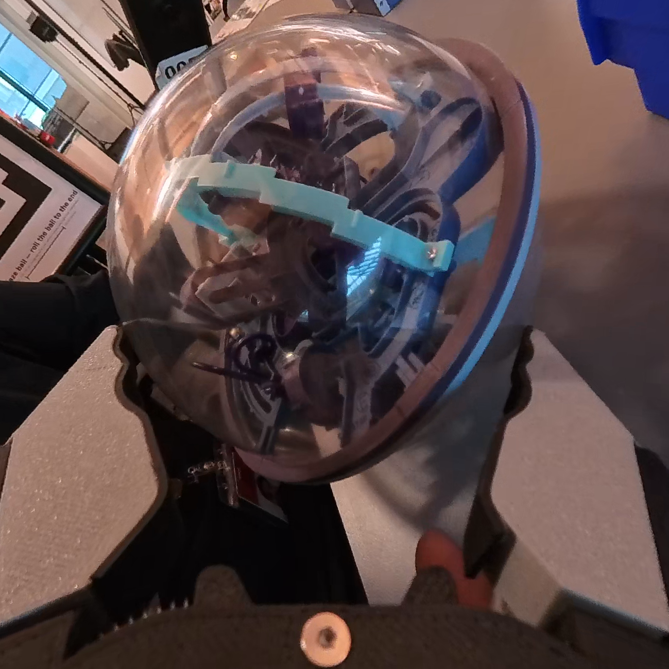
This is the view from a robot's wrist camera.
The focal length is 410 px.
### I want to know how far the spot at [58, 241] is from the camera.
26.6 in, roughly.

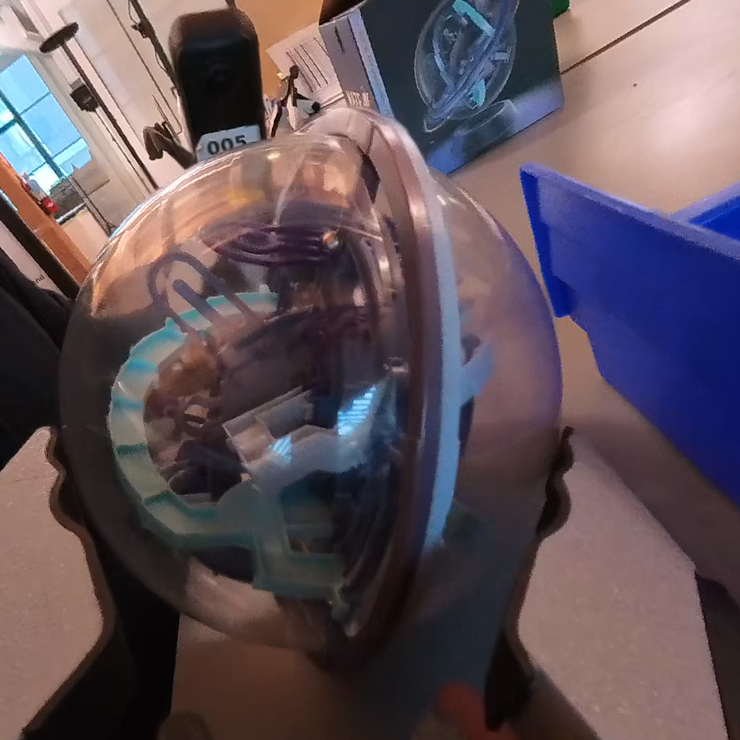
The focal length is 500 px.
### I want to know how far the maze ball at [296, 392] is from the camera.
4.1 in, roughly.

